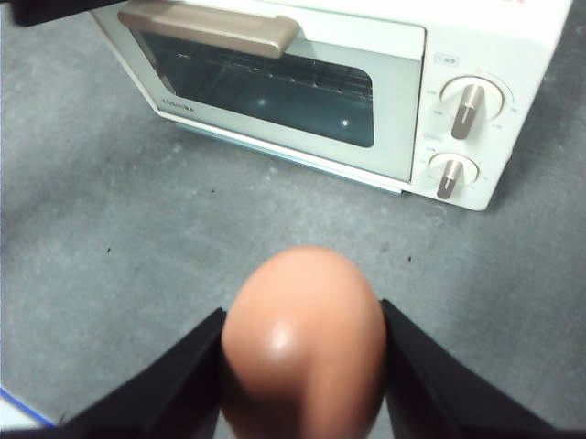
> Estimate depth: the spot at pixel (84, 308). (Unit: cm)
Close to 40.4 cm.
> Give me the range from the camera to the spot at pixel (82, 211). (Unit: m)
I'd say 0.462 m.
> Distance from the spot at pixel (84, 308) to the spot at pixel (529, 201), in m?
Close to 0.432 m.
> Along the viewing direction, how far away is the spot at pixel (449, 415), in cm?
7.0 cm or so.
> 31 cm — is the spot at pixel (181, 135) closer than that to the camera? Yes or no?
No
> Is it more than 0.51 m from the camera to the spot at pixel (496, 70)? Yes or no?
No
